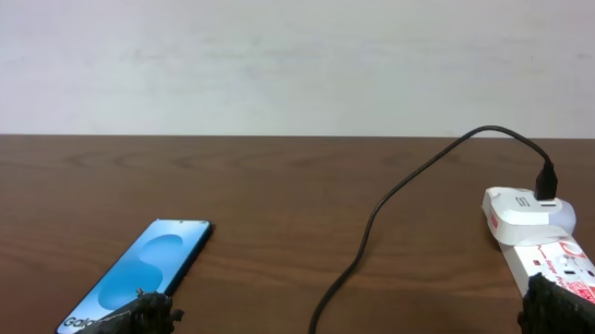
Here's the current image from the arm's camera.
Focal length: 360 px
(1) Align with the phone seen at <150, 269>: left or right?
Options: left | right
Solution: left
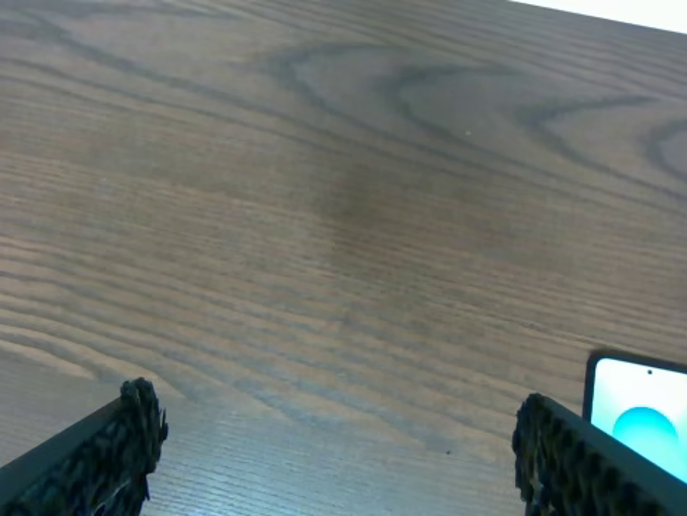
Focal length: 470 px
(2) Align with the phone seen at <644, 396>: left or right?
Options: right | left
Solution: right
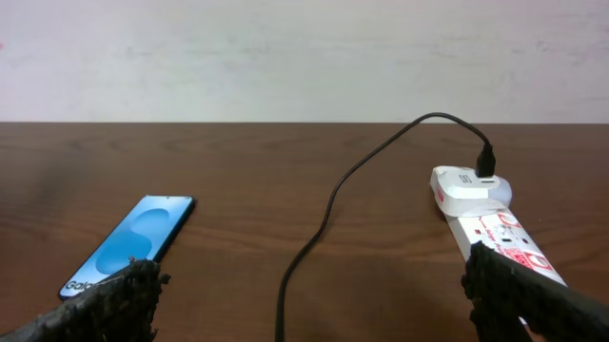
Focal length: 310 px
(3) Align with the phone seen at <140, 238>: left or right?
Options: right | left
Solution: left
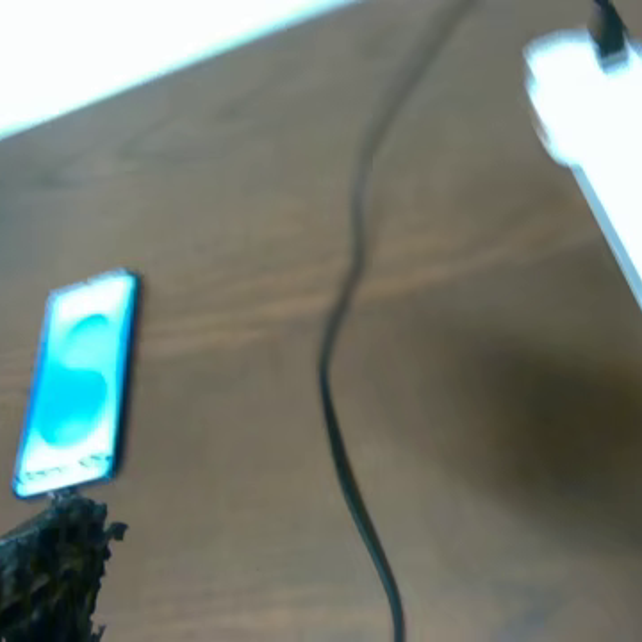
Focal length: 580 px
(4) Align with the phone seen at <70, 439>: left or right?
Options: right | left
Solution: left
